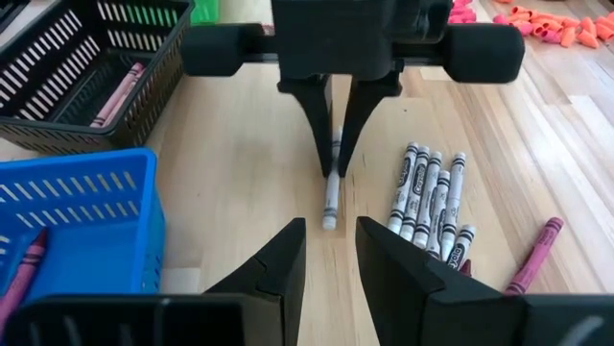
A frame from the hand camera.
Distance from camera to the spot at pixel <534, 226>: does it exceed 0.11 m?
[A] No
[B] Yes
[B]

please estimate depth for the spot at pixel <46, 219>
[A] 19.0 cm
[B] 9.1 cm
[A]

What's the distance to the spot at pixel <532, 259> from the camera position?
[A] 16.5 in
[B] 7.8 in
[B]

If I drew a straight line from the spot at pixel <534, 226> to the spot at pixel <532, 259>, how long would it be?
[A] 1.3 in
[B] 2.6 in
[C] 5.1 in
[A]

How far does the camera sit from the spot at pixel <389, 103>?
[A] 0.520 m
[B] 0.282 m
[B]

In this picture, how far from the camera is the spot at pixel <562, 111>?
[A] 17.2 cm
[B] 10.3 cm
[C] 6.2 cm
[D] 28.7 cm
[D]

